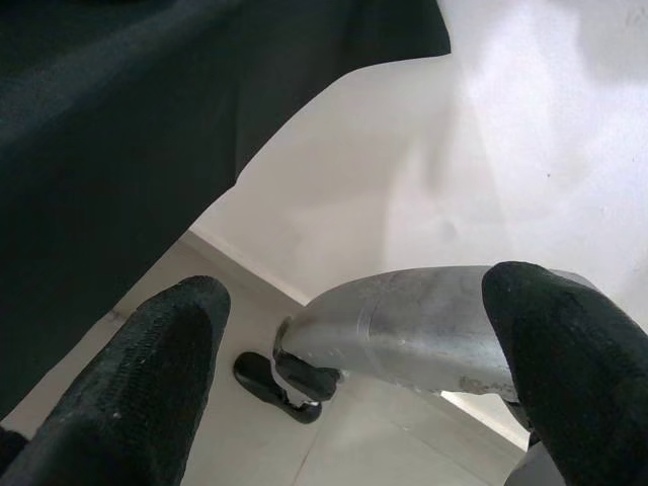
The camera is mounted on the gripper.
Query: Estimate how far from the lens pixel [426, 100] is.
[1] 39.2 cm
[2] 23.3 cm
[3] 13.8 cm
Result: [1]
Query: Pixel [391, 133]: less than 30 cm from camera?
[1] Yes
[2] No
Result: [2]
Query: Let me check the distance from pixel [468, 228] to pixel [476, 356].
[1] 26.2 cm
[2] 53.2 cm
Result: [1]
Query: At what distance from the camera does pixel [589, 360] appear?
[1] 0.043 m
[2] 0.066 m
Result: [2]
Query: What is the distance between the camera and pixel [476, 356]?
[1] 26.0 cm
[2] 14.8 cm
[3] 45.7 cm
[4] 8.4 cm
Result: [1]
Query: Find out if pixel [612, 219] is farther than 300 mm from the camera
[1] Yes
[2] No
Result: [1]
